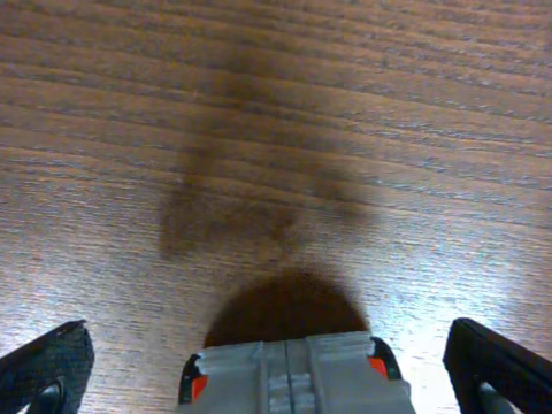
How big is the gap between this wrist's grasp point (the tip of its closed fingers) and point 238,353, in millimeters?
9

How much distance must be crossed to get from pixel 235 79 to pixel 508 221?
0.318 feet

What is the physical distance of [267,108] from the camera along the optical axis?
10.9 centimetres

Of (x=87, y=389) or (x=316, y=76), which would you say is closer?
(x=316, y=76)

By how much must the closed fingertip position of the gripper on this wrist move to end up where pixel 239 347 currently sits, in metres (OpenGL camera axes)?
(-0.008, -0.003, -0.003)

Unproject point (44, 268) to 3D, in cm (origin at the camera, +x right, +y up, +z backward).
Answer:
(-7.6, -2.0, -12.0)

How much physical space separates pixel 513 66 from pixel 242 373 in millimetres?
113

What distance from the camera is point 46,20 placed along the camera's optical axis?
0.331 feet

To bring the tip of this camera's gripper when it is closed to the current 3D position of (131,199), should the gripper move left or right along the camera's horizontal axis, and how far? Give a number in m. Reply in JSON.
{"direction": "left", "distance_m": 0.043}

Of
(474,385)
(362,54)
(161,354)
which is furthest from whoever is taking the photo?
(161,354)

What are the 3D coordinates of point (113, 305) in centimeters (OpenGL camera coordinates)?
(-5.5, -3.3, -12.4)

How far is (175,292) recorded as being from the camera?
0.406 ft

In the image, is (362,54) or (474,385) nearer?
(474,385)

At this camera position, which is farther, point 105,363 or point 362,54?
point 105,363

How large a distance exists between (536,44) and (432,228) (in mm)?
60

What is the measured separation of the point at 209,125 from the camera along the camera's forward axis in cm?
11.0

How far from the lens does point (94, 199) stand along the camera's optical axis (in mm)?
115

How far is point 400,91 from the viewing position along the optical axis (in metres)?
0.11

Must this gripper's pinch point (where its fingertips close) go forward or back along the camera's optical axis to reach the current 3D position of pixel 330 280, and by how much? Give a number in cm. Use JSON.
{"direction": "forward", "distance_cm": 2.9}

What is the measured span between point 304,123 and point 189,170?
37 mm

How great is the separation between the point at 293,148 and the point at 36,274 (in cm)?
9.3

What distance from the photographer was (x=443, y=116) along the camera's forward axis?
4.37 inches

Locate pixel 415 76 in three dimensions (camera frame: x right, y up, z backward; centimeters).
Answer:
(4.0, 3.8, -10.8)

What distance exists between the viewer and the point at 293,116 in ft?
0.36

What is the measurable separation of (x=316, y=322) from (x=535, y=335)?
0.08 m

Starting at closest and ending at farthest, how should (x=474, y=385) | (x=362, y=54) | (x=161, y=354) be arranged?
(x=474, y=385) → (x=362, y=54) → (x=161, y=354)

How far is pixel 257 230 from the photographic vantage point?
0.12m
